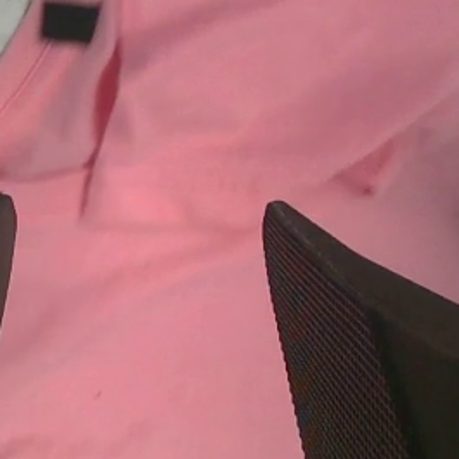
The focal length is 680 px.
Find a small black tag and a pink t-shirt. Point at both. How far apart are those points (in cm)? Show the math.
Small black tag: at (66, 21), depth ≈ 25.2 cm
Pink t-shirt: at (350, 30), depth ≈ 28.4 cm
Difference in the image plane ≈ 11.5 cm
Depth difference = 28.4 - 25.2 = 3.2 cm
Distance = sqrt(difference in the image plane^2 + depth difference^2) = sqrt(11.5^2 + 3.2^2) = 11.9 cm
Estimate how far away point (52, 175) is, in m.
0.259
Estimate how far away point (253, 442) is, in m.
0.292
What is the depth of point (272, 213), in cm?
13.8
